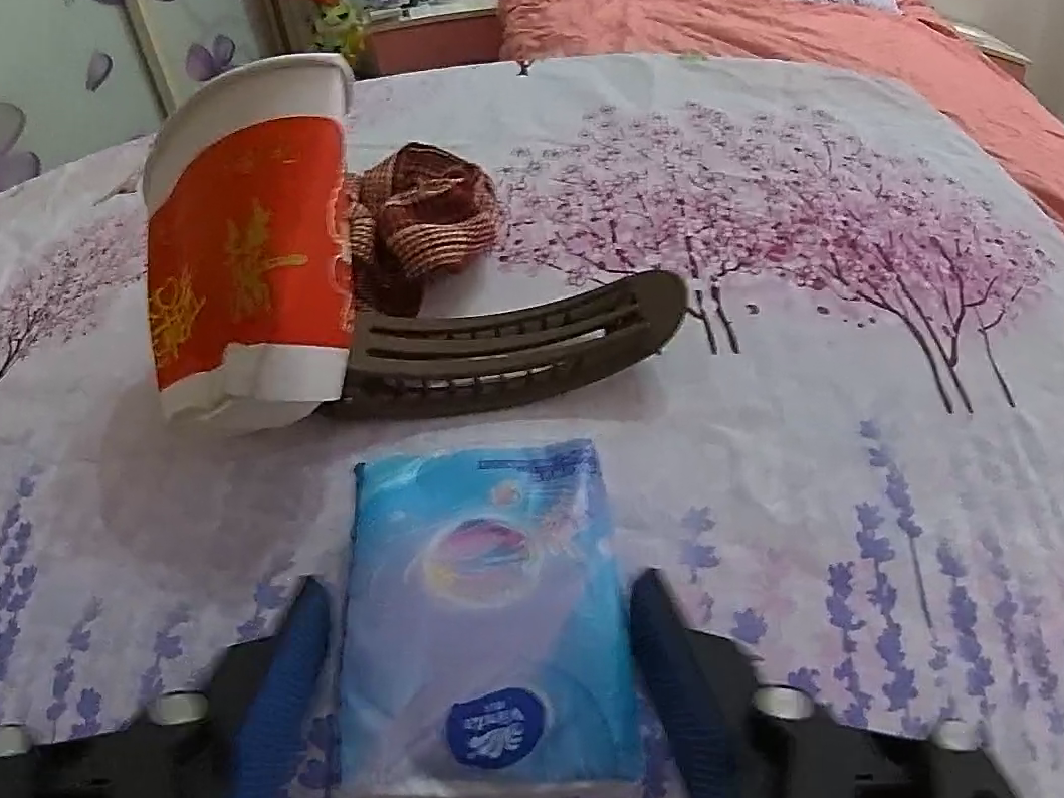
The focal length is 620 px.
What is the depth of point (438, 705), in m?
0.10
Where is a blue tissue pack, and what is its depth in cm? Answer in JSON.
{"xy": [486, 680], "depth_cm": 10.0}
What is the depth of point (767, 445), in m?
0.15
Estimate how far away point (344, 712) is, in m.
0.10
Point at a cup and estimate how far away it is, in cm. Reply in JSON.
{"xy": [252, 313], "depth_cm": 13.0}
